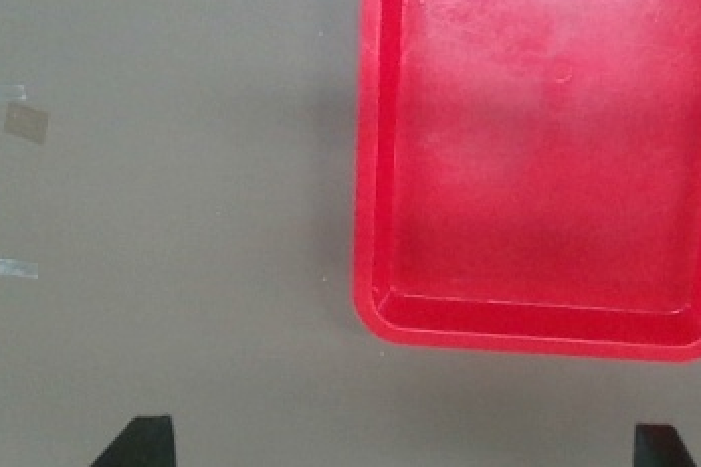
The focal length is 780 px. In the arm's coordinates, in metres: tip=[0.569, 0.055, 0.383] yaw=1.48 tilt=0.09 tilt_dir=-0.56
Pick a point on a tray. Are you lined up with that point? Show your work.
Tray: at (568, 25)
Spot straight below the gripper: (463, 134)
Gap right in the image ≈ 0.071 m
Gap up in the image ≈ 0.074 m
Image right, in the arm's axes = (cos(yaw), sin(yaw)) = (cos(1.48), sin(1.48)) = (0.091, 0.996)
Image up, in the arm's axes = (-sin(yaw), cos(yaw)) = (-0.996, 0.091)
Move = gap right * image right + gap up * image up = 0.071 * (0.091, 0.996) + 0.074 * (-0.996, 0.091) = (-0.067, 0.077) m
Target = tip + move = (0.569, 0.055) + (-0.067, 0.077) = (0.502, 0.132) m
Length of the move = sqrt((-0.067)^2 + 0.077^2) = 0.102 m
Lined up (within 0.02 m)? 0.102 >= 0.02, so no
